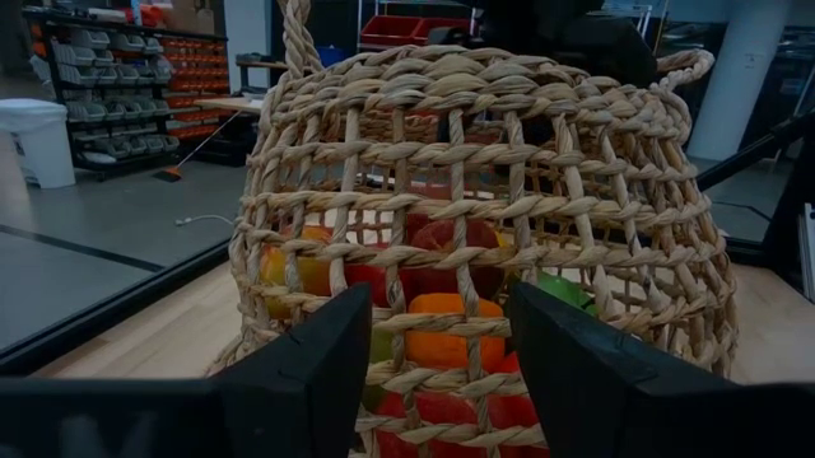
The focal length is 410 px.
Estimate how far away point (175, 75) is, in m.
4.159
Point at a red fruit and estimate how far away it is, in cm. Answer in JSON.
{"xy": [434, 237], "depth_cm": 15.9}
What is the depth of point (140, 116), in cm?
387.2
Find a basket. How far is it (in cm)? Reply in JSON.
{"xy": [573, 182], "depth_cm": 15.3}
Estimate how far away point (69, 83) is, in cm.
332.5
